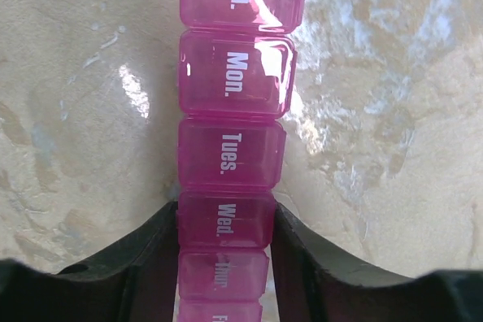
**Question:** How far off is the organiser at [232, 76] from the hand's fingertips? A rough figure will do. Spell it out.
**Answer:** six centimetres

